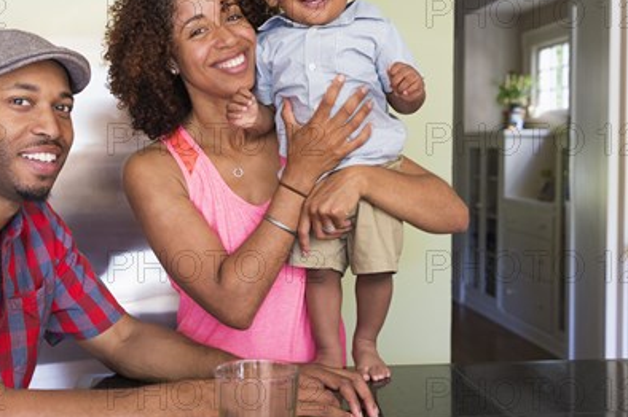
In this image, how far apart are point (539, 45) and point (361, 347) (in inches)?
220

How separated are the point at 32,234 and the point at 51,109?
23 cm

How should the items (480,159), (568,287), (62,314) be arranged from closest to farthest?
(62,314), (568,287), (480,159)

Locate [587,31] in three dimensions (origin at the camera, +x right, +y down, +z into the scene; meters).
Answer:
(1.22, -0.79, 3.66)

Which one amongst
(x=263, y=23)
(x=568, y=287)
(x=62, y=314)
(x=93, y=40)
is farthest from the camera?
(x=568, y=287)

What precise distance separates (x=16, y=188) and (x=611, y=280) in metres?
2.78

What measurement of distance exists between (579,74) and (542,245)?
5.88 ft

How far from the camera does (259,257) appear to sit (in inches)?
50.7

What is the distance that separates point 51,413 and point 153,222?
0.46m

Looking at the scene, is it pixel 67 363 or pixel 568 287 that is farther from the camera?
pixel 568 287

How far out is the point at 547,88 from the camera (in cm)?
645

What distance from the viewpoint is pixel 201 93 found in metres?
1.45

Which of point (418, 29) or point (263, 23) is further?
point (418, 29)

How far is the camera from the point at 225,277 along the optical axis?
127cm

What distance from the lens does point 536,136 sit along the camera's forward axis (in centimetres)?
585

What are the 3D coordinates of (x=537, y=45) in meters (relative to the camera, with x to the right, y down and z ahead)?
(1.79, -1.31, 6.56)

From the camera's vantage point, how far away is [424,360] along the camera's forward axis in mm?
2327

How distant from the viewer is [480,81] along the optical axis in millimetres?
6852

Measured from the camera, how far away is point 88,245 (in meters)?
2.15

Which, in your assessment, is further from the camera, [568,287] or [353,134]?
[568,287]

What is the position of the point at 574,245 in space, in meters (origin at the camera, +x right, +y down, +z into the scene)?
(1.17, 0.17, 3.71)

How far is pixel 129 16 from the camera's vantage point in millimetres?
1452

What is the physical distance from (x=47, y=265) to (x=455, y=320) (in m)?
5.11
